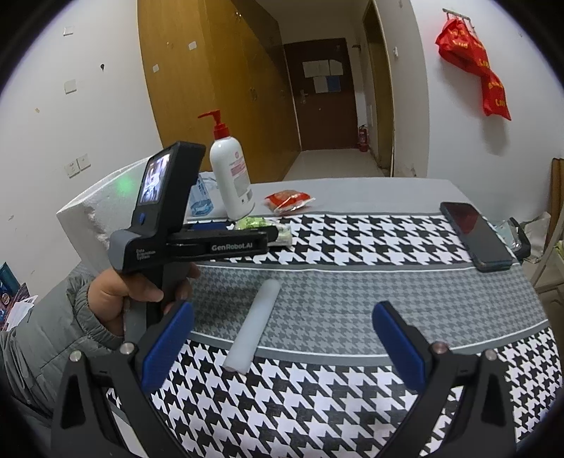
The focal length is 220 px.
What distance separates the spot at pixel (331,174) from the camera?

252.9 centimeters

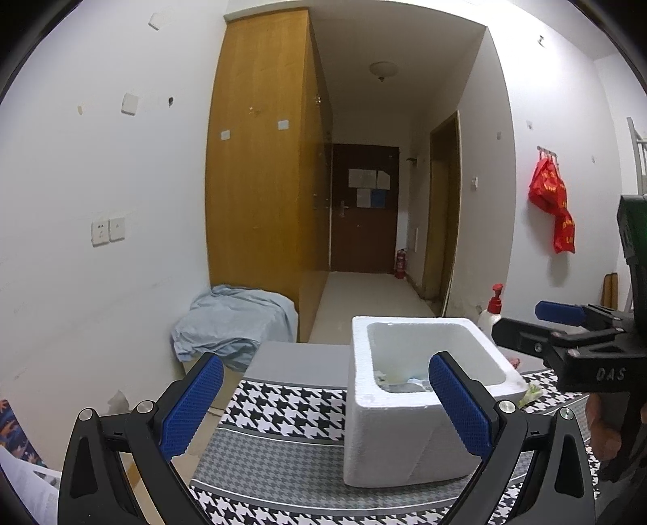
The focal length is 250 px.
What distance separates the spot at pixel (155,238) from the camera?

94.7 centimeters

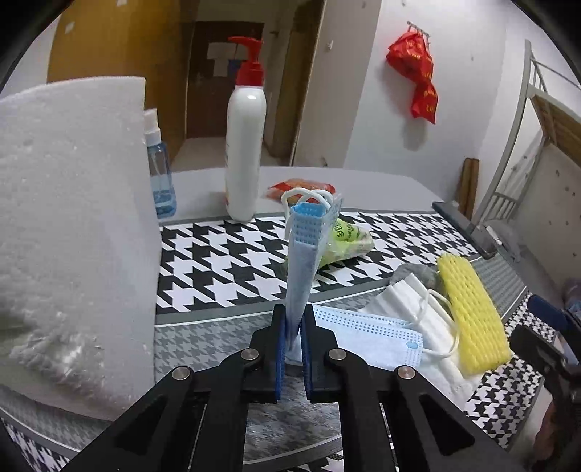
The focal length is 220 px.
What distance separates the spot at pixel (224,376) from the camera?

6.5 centimeters

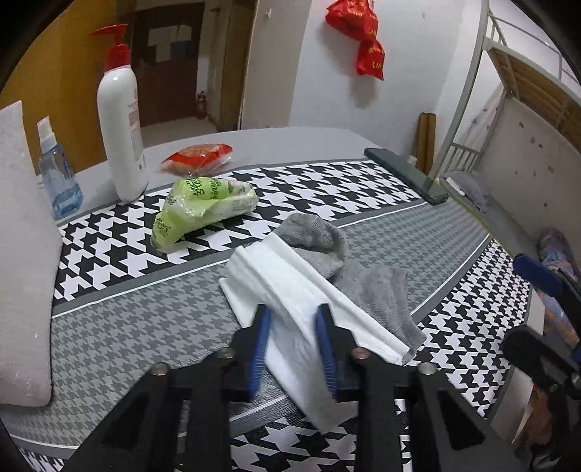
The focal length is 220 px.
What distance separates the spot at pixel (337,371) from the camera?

7.2 centimeters

